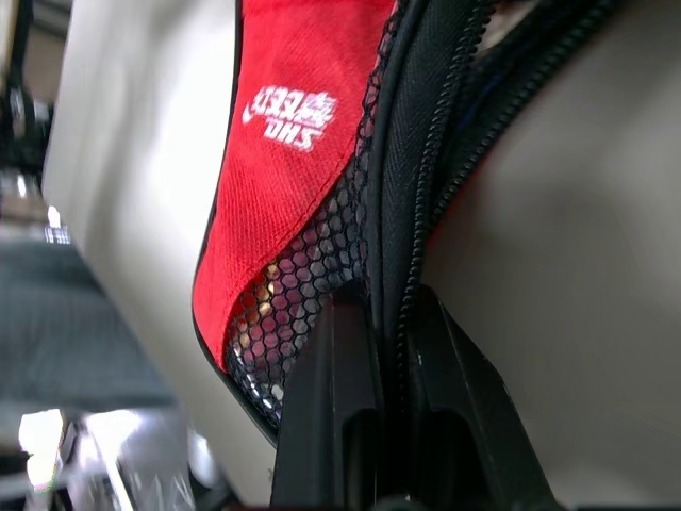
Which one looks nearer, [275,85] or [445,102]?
[445,102]

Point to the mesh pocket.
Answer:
[310,289]

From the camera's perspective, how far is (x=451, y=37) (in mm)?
76

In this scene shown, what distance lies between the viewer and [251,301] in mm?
113

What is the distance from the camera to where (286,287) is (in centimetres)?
11.1

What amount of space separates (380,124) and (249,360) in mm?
71

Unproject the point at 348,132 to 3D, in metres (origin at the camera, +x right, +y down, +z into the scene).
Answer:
(0.004, -0.031, 0.108)

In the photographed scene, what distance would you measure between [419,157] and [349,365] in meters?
0.039

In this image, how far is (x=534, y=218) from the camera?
0.298ft

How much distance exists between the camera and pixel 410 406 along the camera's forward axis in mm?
68

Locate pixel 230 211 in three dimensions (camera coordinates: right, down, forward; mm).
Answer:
(-31, -13, 128)

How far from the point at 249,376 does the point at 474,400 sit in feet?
0.226

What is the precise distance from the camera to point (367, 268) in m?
0.079

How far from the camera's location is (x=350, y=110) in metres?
0.111

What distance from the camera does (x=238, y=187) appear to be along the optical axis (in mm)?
129

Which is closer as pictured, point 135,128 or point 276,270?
point 276,270

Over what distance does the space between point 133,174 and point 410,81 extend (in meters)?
0.272
